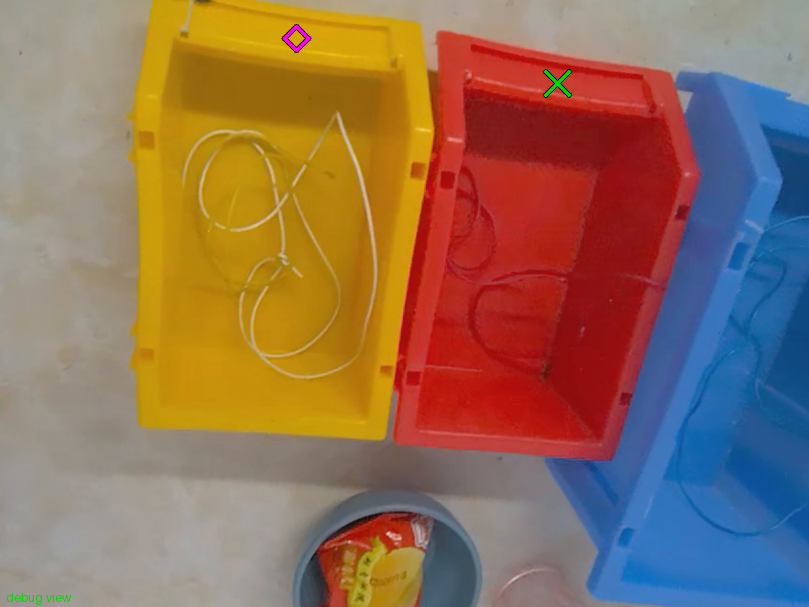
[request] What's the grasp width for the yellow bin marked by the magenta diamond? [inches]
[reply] 4.7
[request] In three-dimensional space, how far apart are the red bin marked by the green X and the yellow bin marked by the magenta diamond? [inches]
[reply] 4.8
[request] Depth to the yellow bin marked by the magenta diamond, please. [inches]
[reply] 12.2
